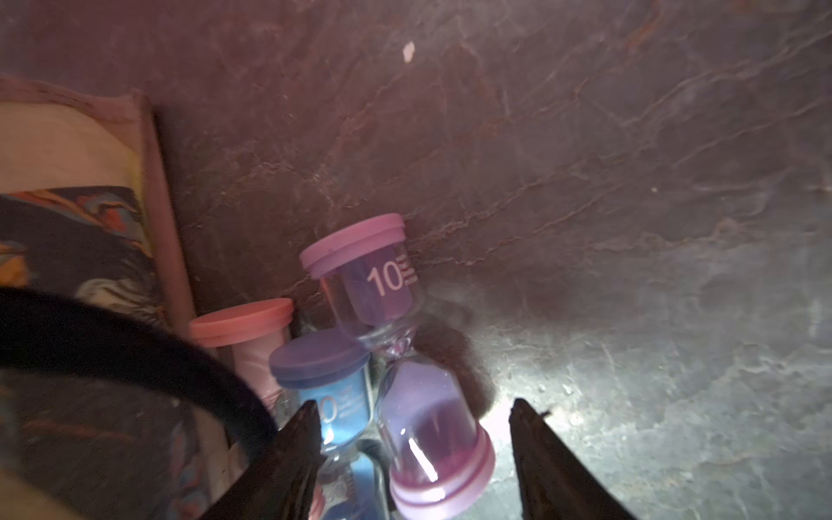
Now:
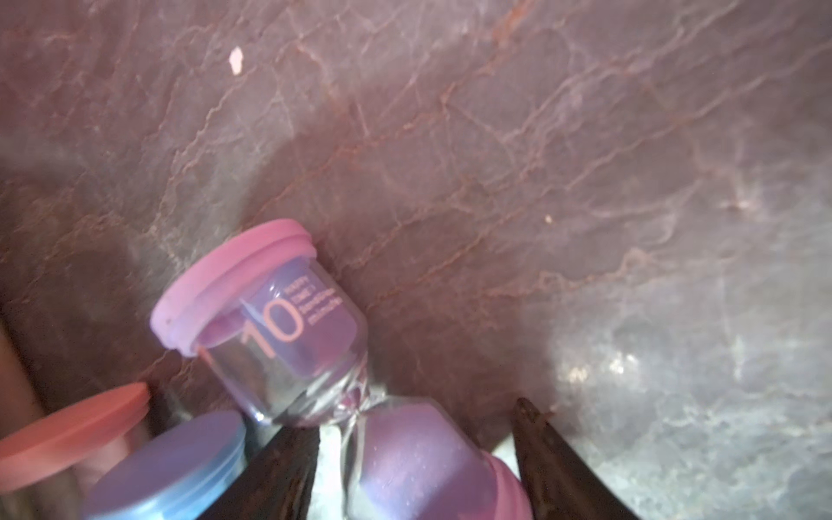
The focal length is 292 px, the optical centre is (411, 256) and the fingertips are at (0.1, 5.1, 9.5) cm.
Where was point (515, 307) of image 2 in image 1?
[617, 259]
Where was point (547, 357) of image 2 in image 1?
[640, 304]
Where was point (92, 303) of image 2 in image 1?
[253, 231]
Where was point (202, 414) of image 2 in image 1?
[328, 328]
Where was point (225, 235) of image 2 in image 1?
[374, 185]
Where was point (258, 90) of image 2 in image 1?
[422, 75]
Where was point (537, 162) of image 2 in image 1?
[650, 144]
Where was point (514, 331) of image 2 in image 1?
[613, 279]
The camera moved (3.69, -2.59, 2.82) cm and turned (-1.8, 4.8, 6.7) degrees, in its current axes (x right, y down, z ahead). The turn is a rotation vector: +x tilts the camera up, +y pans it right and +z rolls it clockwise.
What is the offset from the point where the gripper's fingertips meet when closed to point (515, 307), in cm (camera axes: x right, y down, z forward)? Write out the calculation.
In image 1: (617, 259)
Lens distortion: small
With the camera's turn undone = (617, 259) rotated by (1.8, -4.8, -6.7) degrees = (581, 228)
Disparity in y = 228 − 307 = -79 px
Pixels from centre = 228 − 256 = -28 px
Depth = (focal length × move down − pixels from centre × move ahead) ÷ disparity = (292 × (-2.59) − (-28) × 2.82) ÷ (-79) = (-756.28 − (-78.96)) ÷ (-79) = -677.32 ÷ (-79) = 8.6 cm
Right of the camera = (x − centre x) × depth ÷ focal length = (515 − 411) × 8.6 ÷ 292 = 3.1 cm
Down from the camera = (y − centre y) × depth ÷ focal length = (307 − 256) × 8.6 ÷ 292 = 1.5 cm
From the fingertips = (right, down, depth) − fingertips = (3.1, 1.5, 8.6) − (0.1, 5.1, 9.5) = (3.0, -3.6, -0.9) cm
Would the fingertips close on that exact spot? no
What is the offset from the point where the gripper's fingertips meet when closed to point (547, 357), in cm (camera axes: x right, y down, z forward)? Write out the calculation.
In image 1: (640, 304)
Lens distortion: small
With the camera's turn undone = (640, 304) rotated by (1.8, -4.8, -6.7) degrees = (605, 268)
Disparity in y = 268 − 357 = -89 px
Pixels from centre = 268 − 256 = 12 px
Depth = (focal length × move down − pixels from centre × move ahead) ÷ disparity = (292 × (-2.59) − 12 × 2.82) ÷ (-89) = (-756.28 − 33.84) ÷ (-89) = -790.12 ÷ (-89) = 8.9 cm
Right of the camera ≈ 4.2 cm
Down from the camera ≈ 2.9 cm
From the fingertips = (right, down, depth) − fingertips = (4.2, 2.9, 8.9) − (0.1, 5.1, 9.5) = (4.1, -2.2, -0.6) cm
Would the fingertips close on that exact spot? no
